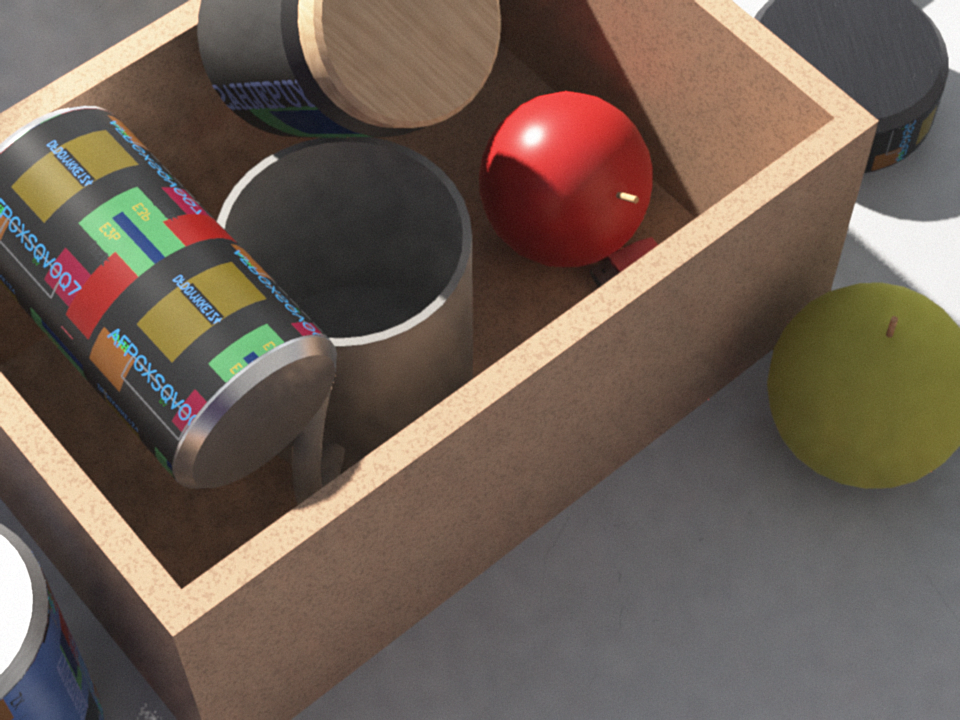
(1) Quick one: depth of the can seen at x=155, y=299?
Solution: 23.2 in
(2) For the surface at x=678, y=100 and the surface at x=86, y=505, which is farther from the camera?
Solution: the surface at x=678, y=100
(3) Next, the distance between the can seen at x=155, y=299 and the surface at x=558, y=570.
Solution: 7.9 in
